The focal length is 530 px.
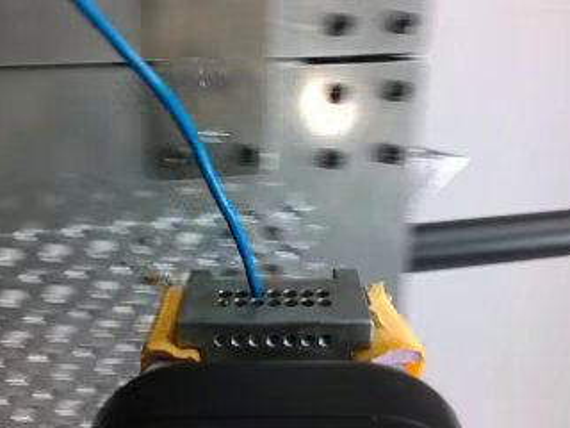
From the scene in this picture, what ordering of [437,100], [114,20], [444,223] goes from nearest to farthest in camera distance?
[114,20] → [437,100] → [444,223]

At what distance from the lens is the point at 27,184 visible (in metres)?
0.228

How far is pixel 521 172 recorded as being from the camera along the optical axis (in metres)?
0.320

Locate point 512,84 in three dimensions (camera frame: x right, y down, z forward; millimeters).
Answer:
(124, -71, 303)

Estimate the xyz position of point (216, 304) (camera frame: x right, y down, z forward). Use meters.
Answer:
(-0.015, 0.020, 0.118)

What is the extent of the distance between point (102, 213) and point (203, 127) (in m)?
0.060

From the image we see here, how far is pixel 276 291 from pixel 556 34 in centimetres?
26.0

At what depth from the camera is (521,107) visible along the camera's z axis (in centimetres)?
30.8

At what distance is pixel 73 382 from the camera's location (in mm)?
254

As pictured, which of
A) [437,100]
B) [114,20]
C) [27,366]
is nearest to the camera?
[114,20]

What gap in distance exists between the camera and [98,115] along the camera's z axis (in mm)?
228

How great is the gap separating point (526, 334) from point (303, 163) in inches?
7.86

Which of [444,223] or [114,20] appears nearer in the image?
[114,20]

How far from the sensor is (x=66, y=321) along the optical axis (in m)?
0.246

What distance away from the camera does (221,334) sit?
11.2cm

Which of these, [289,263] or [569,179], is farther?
[569,179]

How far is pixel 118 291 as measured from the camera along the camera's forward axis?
249mm

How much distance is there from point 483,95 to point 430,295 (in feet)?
0.384

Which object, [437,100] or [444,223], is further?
[444,223]

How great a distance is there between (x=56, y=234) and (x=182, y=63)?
0.094 m

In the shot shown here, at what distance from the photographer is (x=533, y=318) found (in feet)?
1.132

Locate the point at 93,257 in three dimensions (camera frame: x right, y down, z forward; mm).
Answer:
(-88, 20, 242)

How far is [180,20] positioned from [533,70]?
197mm
